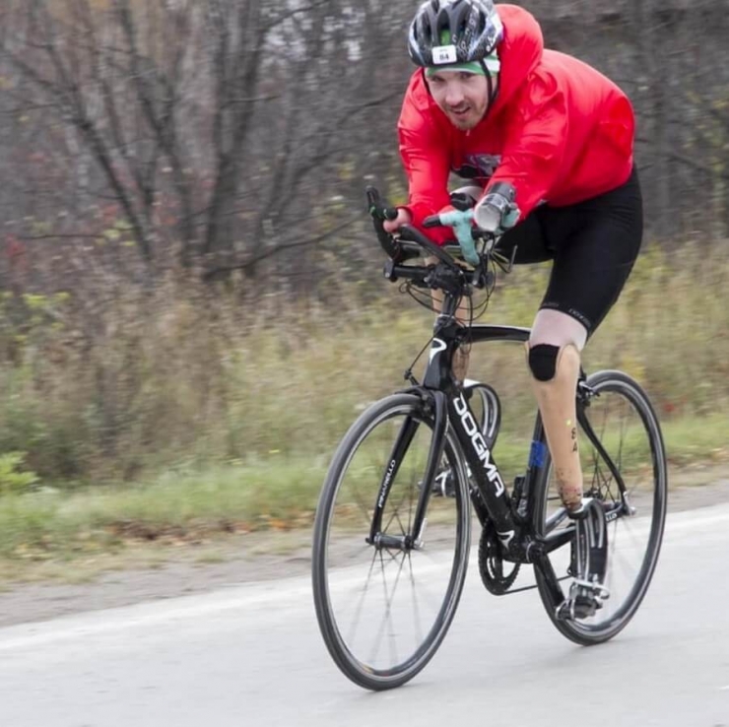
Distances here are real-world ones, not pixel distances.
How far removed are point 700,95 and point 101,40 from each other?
26.1ft

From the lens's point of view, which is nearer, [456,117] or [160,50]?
[456,117]

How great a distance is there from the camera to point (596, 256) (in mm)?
9266

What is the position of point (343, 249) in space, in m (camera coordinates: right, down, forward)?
(-0.18, -0.96, 24.64)

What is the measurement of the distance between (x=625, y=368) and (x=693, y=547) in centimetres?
770

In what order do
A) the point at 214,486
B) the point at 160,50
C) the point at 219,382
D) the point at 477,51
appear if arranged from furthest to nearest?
the point at 160,50 > the point at 219,382 > the point at 214,486 > the point at 477,51

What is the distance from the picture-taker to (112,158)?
2348 cm

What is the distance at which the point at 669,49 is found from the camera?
28.2 m

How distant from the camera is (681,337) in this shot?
69.2ft

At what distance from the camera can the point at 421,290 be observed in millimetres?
9437

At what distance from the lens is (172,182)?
23.8m

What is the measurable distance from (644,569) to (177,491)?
14.5 ft

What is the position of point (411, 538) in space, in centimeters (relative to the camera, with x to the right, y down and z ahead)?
(14, 53, 884)

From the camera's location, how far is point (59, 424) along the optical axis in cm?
1727

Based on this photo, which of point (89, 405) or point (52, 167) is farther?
point (52, 167)

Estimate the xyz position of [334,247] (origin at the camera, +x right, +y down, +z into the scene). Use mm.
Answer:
(-253, -975, 24656)

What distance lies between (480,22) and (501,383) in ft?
31.5

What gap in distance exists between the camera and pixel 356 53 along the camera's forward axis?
24.1 metres

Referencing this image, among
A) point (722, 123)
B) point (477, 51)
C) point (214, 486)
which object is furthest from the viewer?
point (722, 123)

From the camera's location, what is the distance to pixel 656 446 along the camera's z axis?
35.1 feet

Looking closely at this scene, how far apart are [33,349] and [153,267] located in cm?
376

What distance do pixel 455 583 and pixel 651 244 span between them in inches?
692

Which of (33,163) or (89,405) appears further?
(33,163)
